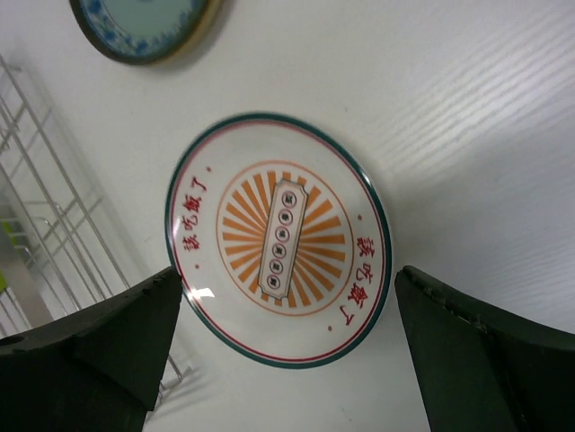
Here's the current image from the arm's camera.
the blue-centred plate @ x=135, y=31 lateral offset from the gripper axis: 112 mm left
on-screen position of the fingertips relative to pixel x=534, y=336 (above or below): above
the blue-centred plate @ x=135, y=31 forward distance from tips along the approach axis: 200 mm
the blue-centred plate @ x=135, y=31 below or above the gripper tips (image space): above
